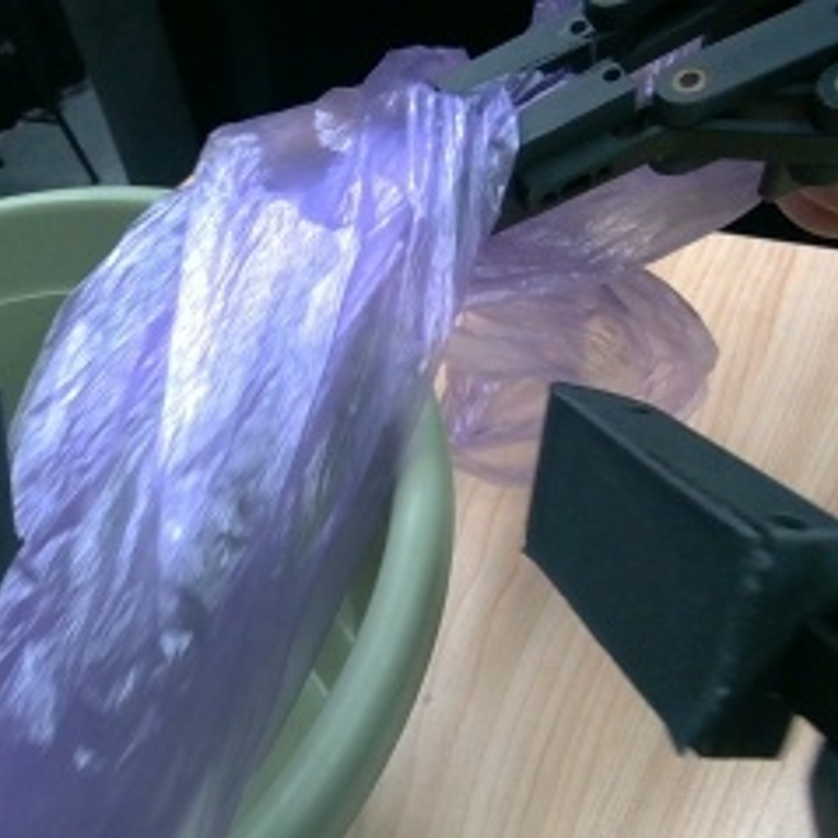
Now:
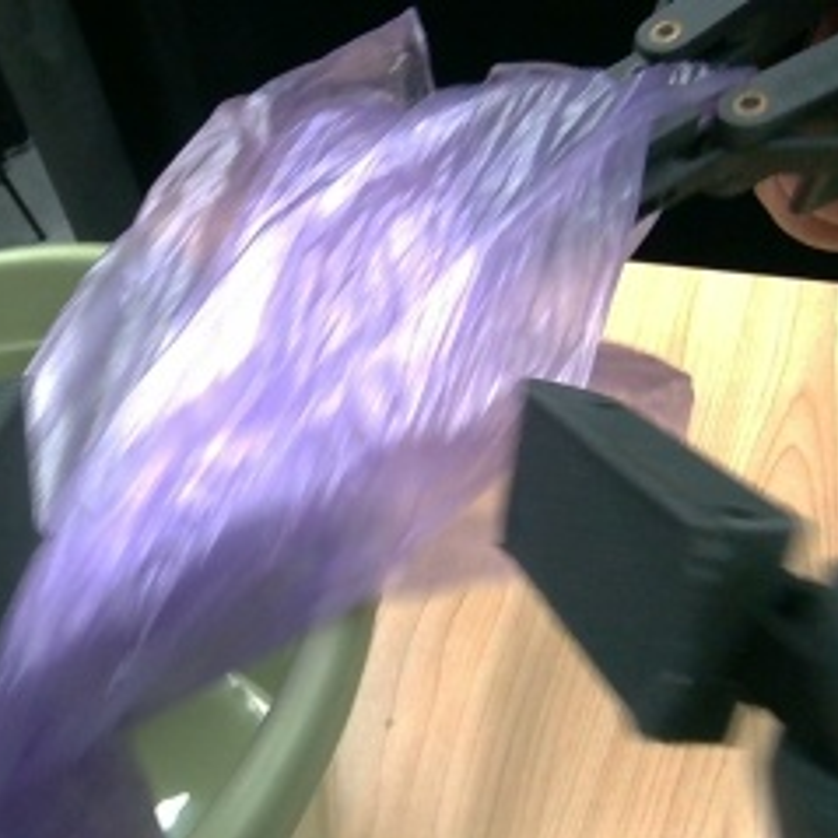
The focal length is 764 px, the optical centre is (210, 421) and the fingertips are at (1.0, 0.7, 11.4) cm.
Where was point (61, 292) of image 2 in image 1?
[104, 242]
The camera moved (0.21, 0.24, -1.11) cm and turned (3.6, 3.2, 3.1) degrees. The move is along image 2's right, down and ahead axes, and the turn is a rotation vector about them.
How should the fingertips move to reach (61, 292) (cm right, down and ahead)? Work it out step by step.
Match in image 1: (104, 242)
Lens distortion: small
Without the rotation = (104, 242) rotated by (-3.6, -3.2, -3.1) degrees = (53, 298)
Shift in x = 53 − 61 = -8 px, too small to triangulate
Depth ≈ 23.4 cm
Right of the camera = (x − centre x) × depth ÷ focal length = (61 − 210) × 23.4 ÷ 764 = -4.6 cm
Down from the camera = (y − centre y) × depth ÷ focal length = (292 − 421) × 23.4 ÷ 764 = -4.0 cm
From the fingertips = (right, down, depth) − fingertips = (-4.6, -4.0, 23.4) − (1.0, 0.7, 11.4) = (-5.6, -4.7, 12.0) cm
Would closing now pinch that exact spot? no
